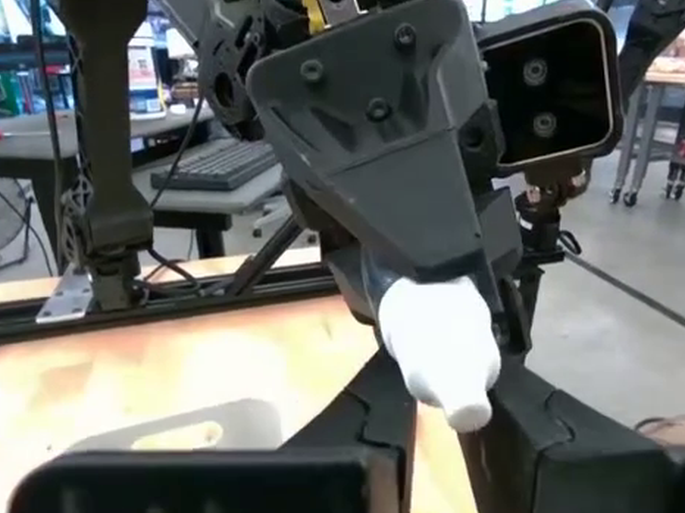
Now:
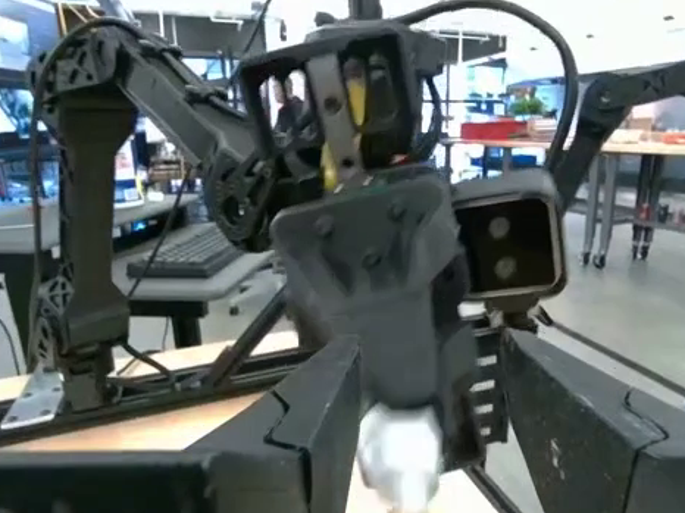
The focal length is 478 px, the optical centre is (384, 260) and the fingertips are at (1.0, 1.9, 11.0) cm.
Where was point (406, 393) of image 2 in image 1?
[438, 255]
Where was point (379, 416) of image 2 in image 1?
[405, 287]
